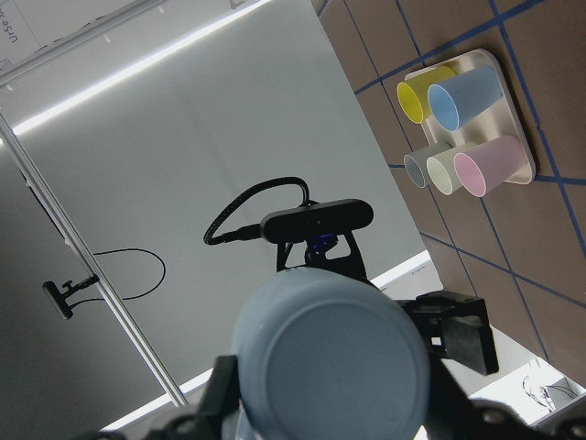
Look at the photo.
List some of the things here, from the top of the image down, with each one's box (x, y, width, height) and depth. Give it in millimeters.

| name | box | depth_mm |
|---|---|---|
| white plastic tray | [406, 50, 130, 134] | 648 |
| yellow plastic cup | [396, 65, 60, 59] | 703 |
| pink plastic cup | [454, 135, 73, 62] | 612 |
| gray plastic cup | [404, 141, 47, 47] | 872 |
| cream plastic cup | [427, 142, 50, 53] | 743 |
| gray plastic cup | [233, 268, 196, 172] | 130 |

